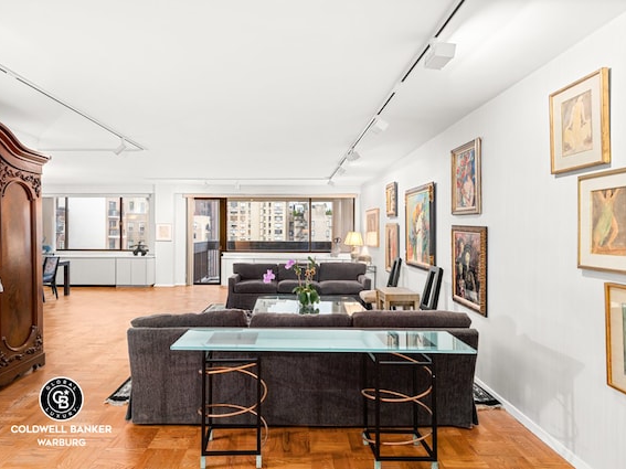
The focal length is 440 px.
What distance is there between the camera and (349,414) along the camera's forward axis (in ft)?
9.90

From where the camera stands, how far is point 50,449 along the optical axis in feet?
9.25

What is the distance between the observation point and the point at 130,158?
706cm

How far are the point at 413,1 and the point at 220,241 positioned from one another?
9.79 m

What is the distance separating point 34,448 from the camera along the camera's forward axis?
283cm

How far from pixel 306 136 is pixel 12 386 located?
3.79 metres

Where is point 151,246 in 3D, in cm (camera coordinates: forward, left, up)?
(1104, 395, -30)

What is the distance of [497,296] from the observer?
3.51m

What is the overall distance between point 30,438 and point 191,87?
2688mm

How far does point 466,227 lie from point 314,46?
2242 mm

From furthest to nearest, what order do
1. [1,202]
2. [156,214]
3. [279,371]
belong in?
1. [156,214]
2. [1,202]
3. [279,371]

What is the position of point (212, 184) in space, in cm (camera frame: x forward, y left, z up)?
(1081, 242, 120)

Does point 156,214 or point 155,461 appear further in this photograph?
point 156,214

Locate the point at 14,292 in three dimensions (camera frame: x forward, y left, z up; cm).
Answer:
(406, 266, -52)

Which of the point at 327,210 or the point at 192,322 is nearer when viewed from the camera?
the point at 192,322

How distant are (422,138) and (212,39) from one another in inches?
127

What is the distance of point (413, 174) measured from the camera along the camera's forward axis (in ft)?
19.8

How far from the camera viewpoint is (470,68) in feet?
9.61

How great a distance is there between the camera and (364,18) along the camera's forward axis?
90.3 inches

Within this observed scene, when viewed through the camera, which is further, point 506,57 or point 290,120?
point 290,120

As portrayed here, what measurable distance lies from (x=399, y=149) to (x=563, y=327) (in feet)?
12.3

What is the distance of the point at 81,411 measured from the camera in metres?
3.39

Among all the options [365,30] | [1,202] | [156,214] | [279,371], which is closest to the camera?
[365,30]
